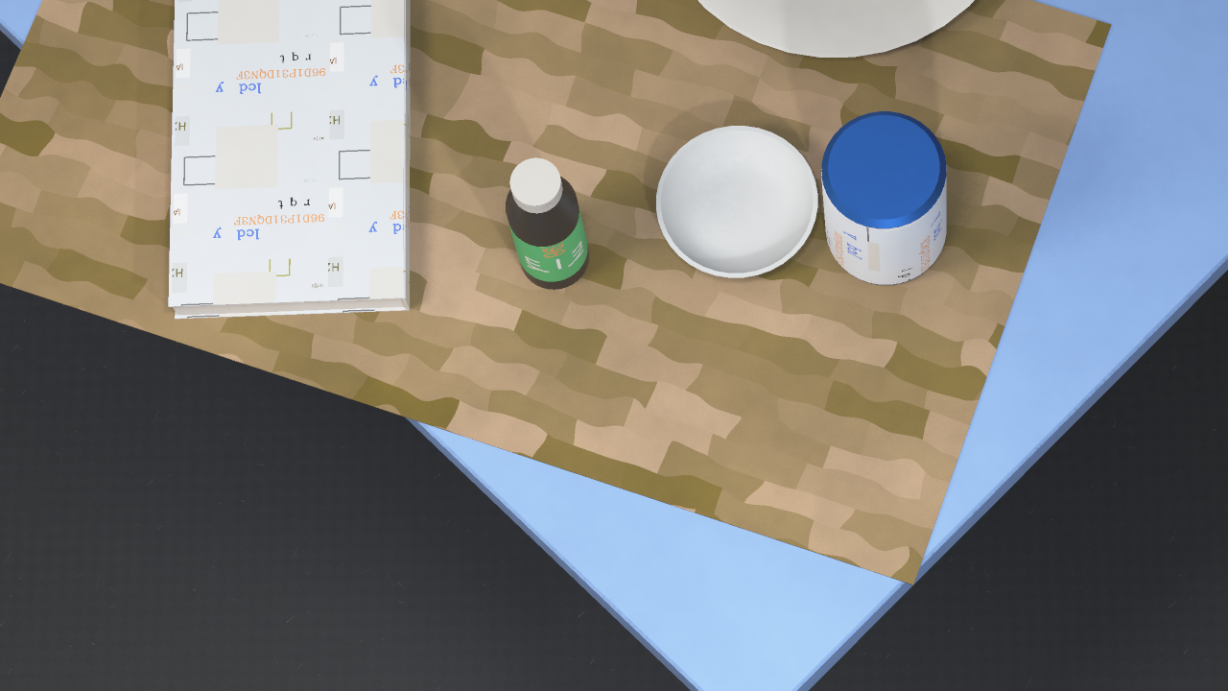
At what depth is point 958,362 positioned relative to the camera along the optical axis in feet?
8.479

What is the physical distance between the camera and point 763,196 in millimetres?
2623

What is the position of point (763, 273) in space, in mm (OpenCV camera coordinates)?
(91, -44, 2591)

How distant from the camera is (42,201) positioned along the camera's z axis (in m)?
2.662

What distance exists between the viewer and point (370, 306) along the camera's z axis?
8.594ft

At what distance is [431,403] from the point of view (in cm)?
260.1

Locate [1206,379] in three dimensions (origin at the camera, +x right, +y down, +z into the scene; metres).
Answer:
(0.454, 0.026, 3.255)

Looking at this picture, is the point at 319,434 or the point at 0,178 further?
the point at 319,434

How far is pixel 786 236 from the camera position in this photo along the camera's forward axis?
2610 mm

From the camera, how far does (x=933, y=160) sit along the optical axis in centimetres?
250.9

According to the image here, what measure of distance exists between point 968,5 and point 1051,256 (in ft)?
0.548

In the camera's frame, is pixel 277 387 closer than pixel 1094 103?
No

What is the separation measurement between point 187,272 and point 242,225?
0.146 ft

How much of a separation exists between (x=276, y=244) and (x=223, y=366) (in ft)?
2.338

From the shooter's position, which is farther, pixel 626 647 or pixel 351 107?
pixel 626 647

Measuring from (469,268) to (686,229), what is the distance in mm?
136

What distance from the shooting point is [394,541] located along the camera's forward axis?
3.262 metres
